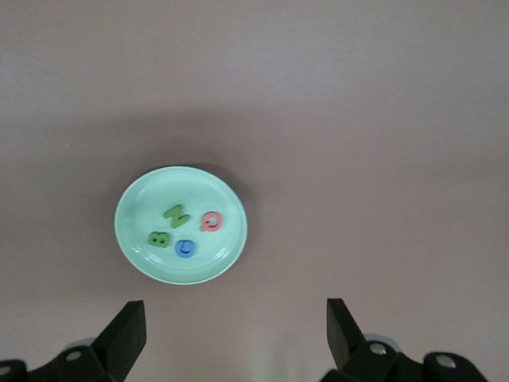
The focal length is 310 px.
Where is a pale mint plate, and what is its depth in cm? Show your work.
Pixel: (180, 222)
Endpoints: (114, 225), (246, 225)
Size in pixels = 246 - 114 = 132 px
True size ≈ 19.9 cm
Distance = focal length · true size / size in pixels = 310 · 19.9 / 132 = 46.7 cm
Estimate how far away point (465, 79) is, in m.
0.449
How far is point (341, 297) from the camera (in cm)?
55.7
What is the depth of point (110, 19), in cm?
39.8
